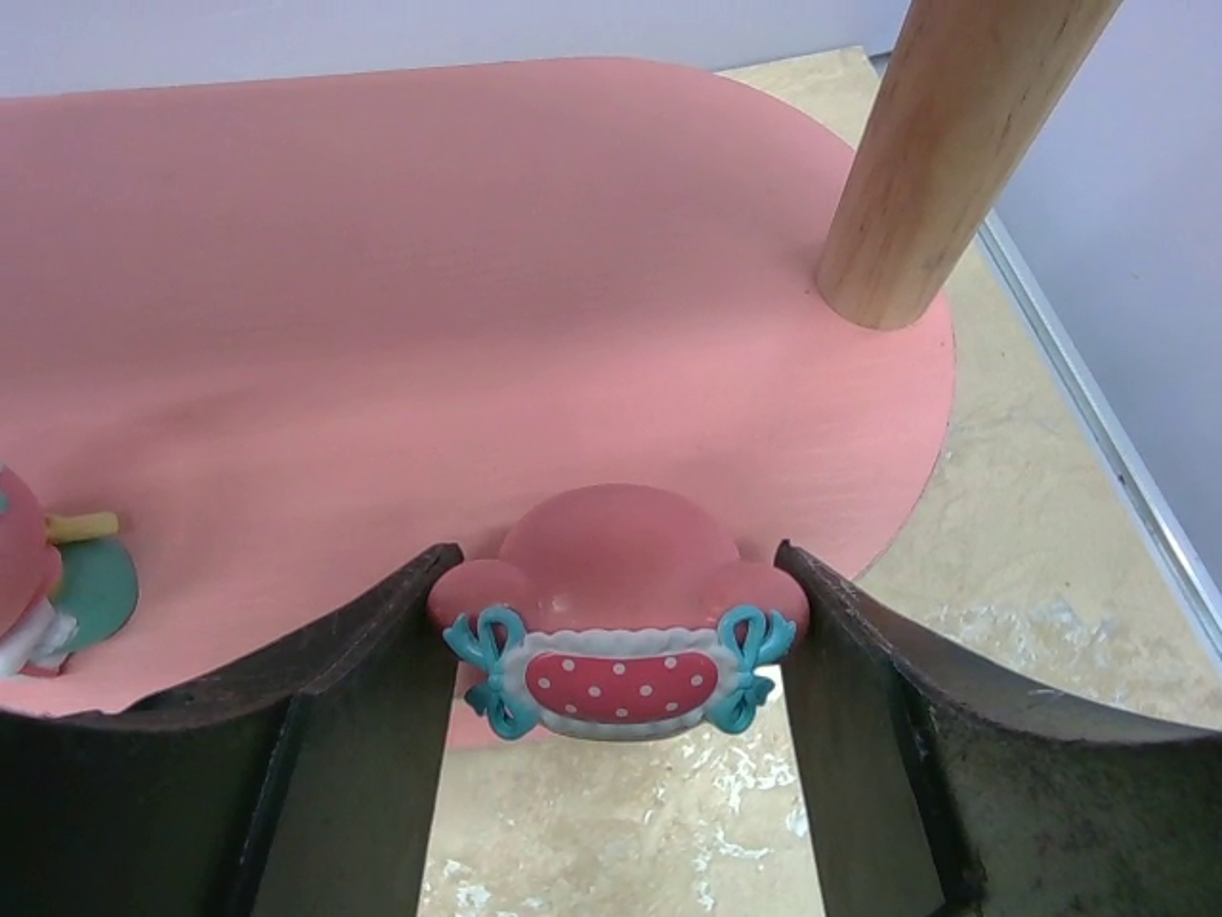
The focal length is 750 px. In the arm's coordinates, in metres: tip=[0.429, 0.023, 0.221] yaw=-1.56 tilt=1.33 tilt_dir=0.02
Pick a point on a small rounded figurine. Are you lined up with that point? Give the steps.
Small rounded figurine: pixel (621, 621)
Going straight down, the gripper lands at: (619, 560)
Error right in the picture ≈ 0.001 m
Error up in the picture ≈ -0.020 m
Picture right, in the arm's axes = (cos(yaw), sin(yaw)) = (cos(-1.56), sin(-1.56)) = (0.011, -1.000)
Picture up, in the arm's axes = (-sin(yaw), cos(yaw)) = (1.000, 0.011)
Move = error right × picture right + error up × picture up = 0.001 × (0.011, -1.000) + (-0.020) × (1.000, 0.011) = (-0.020, -0.001) m
New position = tip + move = (0.429, 0.023) + (-0.020, -0.001) = (0.409, 0.022) m
Distance to move = √((-0.020)² + (-0.001)²) = 0.02002 m
Lined up (within 0.02 m)? 0.02002 ≥ 0.02, so no
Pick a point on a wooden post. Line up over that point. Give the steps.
Wooden post: pixel (982, 67)
Going straight down, the gripper lands at: (619, 560)
Error right in the picture ≈ 0.061 m
Error up in the picture ≈ 0.063 m
Picture right, in the arm's axes = (cos(yaw), sin(yaw)) = (cos(-1.56), sin(-1.56)) = (0.011, -1.000)
Picture up, in the arm's axes = (-sin(yaw), cos(yaw)) = (1.000, 0.011)
Move = error right × picture right + error up × picture up = 0.061 × (0.011, -1.000) + 0.063 × (1.000, 0.011) = (0.064, -0.060) m
New position = tip + move = (0.429, 0.023) + (0.064, -0.060) = (0.493, -0.037) m
Distance to move = √(0.064² + (-0.060)²) = 0.088 m
Lined up to begin with (within 0.02 m)? 0.088 ≥ 0.02, so no
